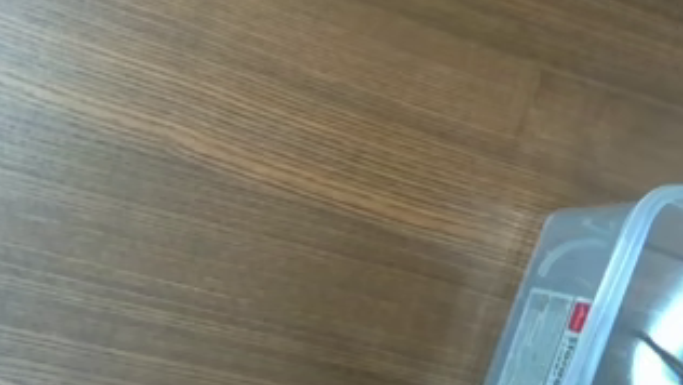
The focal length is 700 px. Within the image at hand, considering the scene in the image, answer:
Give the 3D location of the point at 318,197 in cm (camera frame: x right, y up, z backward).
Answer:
(-1.1, -0.2, -33.6)

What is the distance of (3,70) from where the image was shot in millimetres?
313

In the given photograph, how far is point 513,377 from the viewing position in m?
0.316

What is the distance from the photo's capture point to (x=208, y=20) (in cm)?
32.8

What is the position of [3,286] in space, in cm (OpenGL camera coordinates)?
(-15.2, -4.2, -31.2)

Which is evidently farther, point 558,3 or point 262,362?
point 558,3

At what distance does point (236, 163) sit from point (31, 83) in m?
0.099

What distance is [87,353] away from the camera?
31.8 cm

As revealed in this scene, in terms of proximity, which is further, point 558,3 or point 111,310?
point 558,3

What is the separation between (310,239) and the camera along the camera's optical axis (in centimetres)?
33.5

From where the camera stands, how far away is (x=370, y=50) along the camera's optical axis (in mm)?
340

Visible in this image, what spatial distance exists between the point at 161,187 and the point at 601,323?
197 millimetres

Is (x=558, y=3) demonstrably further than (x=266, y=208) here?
Yes

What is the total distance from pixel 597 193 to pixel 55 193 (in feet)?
0.866

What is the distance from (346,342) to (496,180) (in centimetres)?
10.8

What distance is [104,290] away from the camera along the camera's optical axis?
12.59 inches

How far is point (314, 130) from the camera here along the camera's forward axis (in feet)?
1.101

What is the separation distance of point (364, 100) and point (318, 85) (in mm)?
23

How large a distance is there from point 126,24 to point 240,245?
0.115 m

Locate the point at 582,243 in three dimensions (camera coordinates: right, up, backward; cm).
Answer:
(9.8, -2.1, -28.6)

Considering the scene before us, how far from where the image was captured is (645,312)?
36.3 centimetres
